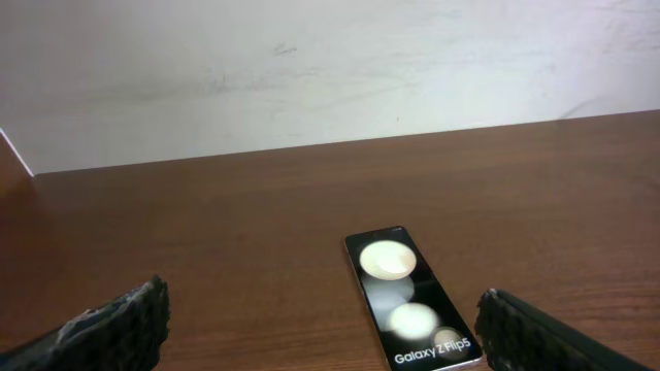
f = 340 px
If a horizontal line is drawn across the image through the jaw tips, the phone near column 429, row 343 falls below it.
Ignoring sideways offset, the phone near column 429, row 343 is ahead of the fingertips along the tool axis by 109 millimeters.
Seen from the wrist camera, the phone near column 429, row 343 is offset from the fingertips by 77 millimeters right.
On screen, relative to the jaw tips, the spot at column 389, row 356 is lower.
